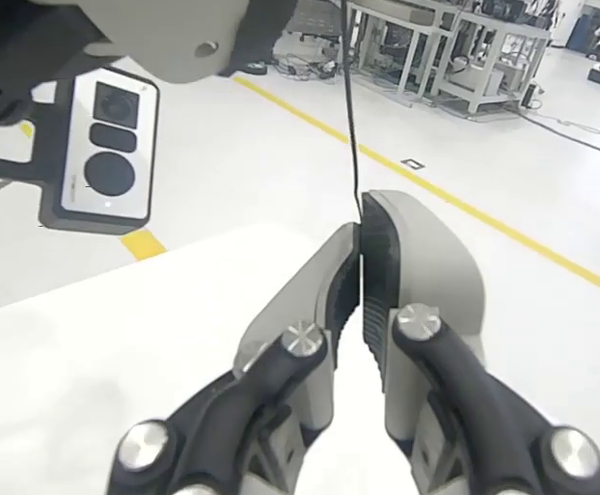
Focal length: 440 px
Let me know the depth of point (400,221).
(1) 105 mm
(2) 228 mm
1
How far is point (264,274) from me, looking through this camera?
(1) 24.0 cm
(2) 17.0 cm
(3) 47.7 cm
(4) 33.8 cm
3
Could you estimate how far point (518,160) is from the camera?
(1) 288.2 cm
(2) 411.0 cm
1
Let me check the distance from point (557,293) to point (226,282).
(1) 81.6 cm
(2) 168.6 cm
2
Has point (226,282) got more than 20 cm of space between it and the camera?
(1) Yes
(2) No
1
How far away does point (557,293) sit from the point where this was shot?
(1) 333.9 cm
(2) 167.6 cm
2
